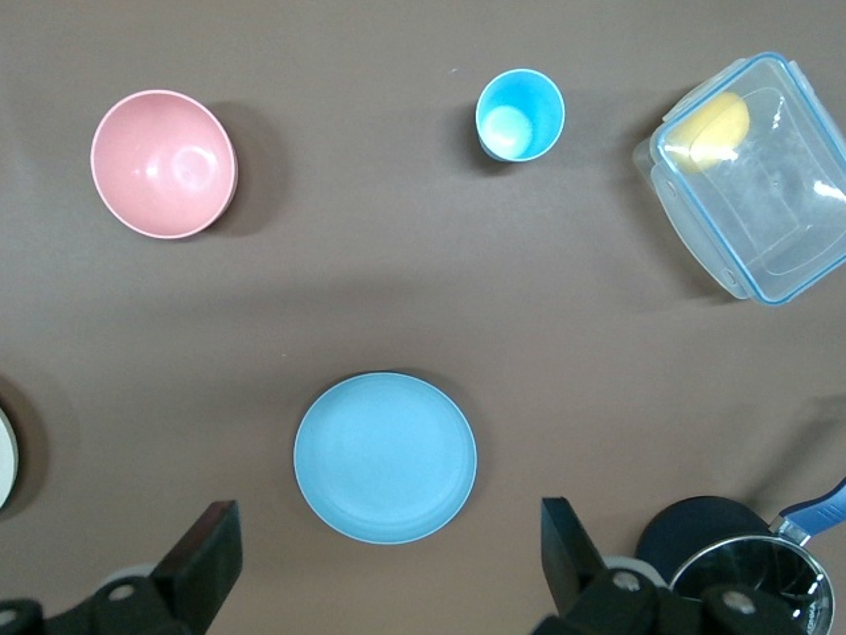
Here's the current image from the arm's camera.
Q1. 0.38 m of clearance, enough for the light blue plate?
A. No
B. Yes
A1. B

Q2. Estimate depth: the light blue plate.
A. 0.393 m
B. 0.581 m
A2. B

